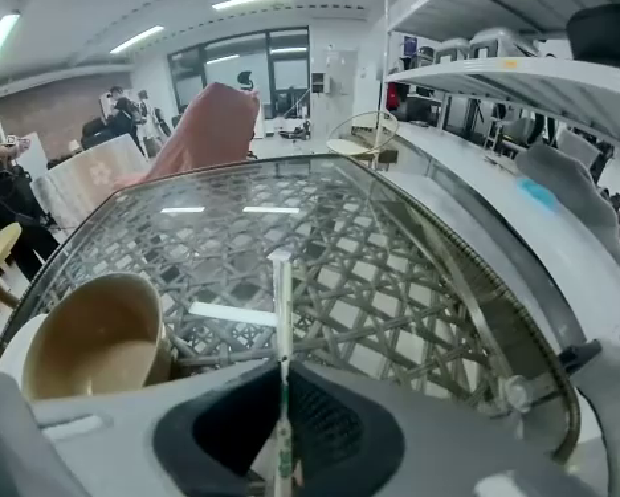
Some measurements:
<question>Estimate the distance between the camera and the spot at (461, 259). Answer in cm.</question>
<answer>21.3</answer>
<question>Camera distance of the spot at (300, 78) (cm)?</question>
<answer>371.7</answer>
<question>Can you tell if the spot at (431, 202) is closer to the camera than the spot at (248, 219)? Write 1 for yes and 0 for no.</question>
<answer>0</answer>
